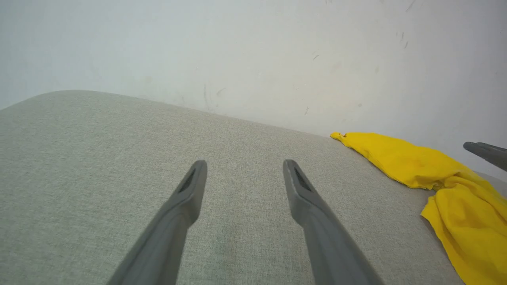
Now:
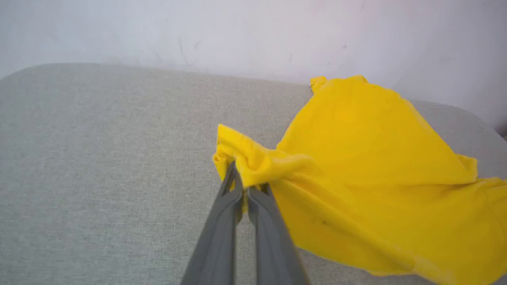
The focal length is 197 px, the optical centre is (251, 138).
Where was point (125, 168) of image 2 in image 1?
[118, 185]
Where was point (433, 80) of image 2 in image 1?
[456, 145]
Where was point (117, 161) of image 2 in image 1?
[113, 177]
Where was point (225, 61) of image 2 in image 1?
[243, 109]
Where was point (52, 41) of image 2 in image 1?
[92, 75]
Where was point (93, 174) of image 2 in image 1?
[82, 187]
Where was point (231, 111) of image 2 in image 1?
[243, 146]
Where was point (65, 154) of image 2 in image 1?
[62, 162]
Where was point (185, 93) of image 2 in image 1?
[200, 126]
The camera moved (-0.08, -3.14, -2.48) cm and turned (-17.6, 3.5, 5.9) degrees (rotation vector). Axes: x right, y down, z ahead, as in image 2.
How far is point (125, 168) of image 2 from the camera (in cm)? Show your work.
Match in image 1: (118, 185)
Lens distortion: small
With the camera's turn undone = (118, 185) rotated by (17.6, -3.5, -5.9) degrees = (108, 138)
Shift in y = 138 − 168 = -30 px
Pixels from centre = 138 − 138 = 0 px
Depth = (focal length × move down − pixels from centre × move ahead) ÷ shift = (197 × (-3.14) − 0 × (-2.48)) ÷ (-30) = (-618.58 − 0) ÷ (-30) = -618.58 ÷ (-30) = 20.6 cm
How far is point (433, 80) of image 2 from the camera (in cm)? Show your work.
Match in image 1: (456, 145)
Lens distortion: too large to triangulate
Depth ≈ 57.9 cm
